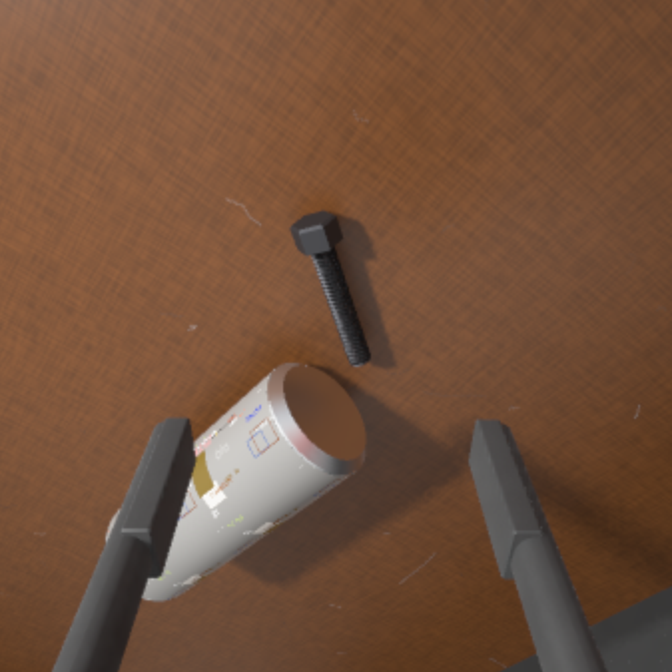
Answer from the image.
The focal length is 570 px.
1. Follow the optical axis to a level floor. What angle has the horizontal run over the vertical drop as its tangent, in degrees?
34
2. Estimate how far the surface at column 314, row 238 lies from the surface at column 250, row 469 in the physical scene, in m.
0.092
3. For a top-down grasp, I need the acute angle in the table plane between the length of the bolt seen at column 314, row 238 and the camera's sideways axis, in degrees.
73
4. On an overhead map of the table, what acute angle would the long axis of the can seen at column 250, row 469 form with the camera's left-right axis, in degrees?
48
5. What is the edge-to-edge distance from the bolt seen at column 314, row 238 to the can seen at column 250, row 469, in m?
0.014
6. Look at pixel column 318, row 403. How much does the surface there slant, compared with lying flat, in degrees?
90
